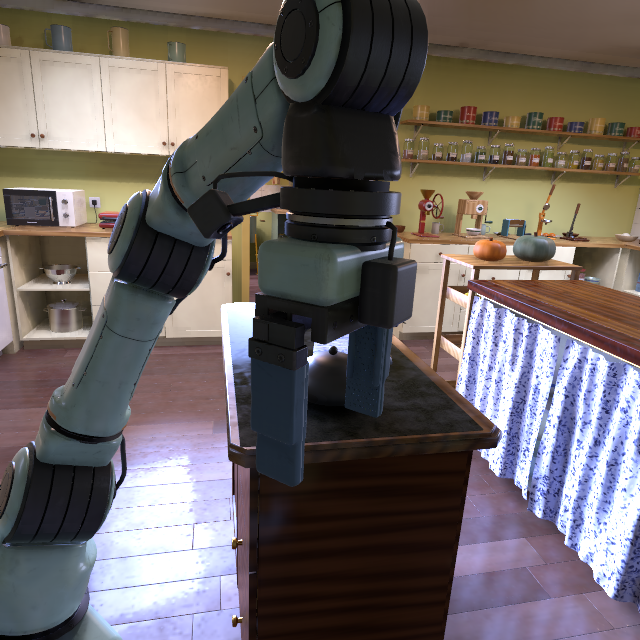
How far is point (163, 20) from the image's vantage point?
3.651 meters

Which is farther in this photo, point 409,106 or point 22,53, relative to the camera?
point 409,106

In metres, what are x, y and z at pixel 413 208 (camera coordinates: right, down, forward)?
(0.888, -1.059, 4.541)

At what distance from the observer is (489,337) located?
7.508 ft

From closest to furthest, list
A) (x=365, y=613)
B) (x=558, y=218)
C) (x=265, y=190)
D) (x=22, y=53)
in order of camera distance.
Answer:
(x=365, y=613) < (x=22, y=53) < (x=558, y=218) < (x=265, y=190)

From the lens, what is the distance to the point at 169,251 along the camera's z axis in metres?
0.449

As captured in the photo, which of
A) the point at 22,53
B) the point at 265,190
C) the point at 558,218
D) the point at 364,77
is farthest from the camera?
the point at 265,190

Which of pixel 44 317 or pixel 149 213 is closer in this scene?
pixel 149 213

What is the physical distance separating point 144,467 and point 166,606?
82.6 centimetres

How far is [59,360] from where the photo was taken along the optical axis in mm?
3472

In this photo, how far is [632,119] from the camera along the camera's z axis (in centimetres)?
475.1

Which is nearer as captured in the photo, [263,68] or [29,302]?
[263,68]

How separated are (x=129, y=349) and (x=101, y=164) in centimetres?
396.2

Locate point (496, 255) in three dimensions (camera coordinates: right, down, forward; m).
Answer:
(0.930, -0.340, 2.520)

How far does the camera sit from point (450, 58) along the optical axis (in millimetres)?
4220

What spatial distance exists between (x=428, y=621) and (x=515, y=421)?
1195 millimetres

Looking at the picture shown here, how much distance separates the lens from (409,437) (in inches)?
34.62

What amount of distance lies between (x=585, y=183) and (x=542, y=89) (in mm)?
1051

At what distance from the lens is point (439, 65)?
4.218 meters

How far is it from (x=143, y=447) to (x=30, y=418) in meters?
0.753

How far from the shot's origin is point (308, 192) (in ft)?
0.816

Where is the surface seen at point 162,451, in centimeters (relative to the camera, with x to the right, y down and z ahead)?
(-79.2, 66.1, 240.4)

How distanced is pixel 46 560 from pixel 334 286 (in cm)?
51.6
